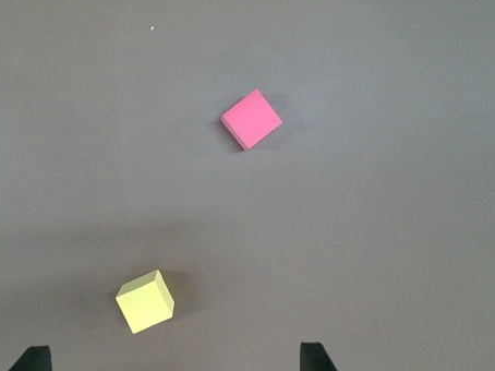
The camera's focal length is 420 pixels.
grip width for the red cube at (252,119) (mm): 65
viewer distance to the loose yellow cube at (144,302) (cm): 59.9
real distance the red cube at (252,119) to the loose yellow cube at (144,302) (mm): 298
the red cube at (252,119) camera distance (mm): 578
